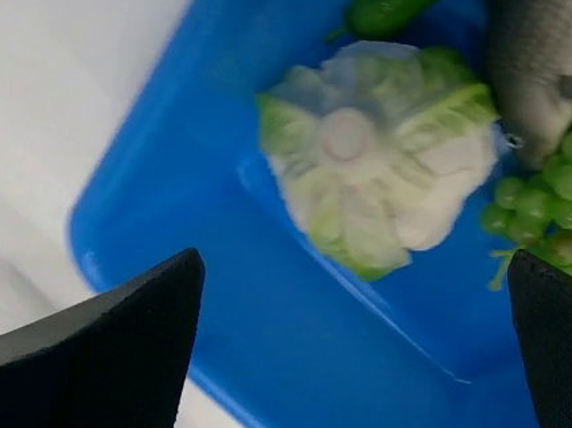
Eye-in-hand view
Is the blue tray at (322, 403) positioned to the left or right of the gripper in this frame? left
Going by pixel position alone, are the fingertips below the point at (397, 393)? no
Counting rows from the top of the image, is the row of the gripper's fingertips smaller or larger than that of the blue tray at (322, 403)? smaller
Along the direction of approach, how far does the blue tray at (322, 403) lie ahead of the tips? 3.4 cm
